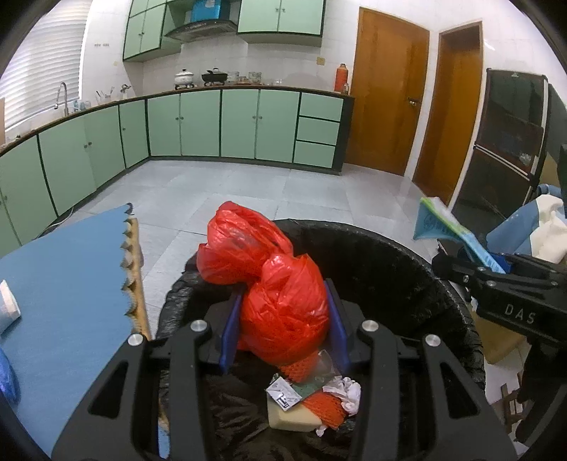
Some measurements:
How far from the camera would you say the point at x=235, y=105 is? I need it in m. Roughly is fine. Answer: Roughly 1.7 m.
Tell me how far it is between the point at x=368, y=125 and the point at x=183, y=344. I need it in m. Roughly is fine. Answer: Roughly 2.6 m.
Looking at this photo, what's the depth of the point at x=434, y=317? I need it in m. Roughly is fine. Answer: Roughly 0.2 m.
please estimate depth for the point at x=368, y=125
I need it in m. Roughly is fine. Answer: Roughly 2.2 m.
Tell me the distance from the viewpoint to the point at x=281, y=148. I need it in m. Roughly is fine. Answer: Roughly 1.9 m.
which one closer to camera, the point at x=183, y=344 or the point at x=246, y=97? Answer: The point at x=183, y=344.
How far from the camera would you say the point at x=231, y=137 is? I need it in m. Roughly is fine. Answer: Roughly 1.9 m.
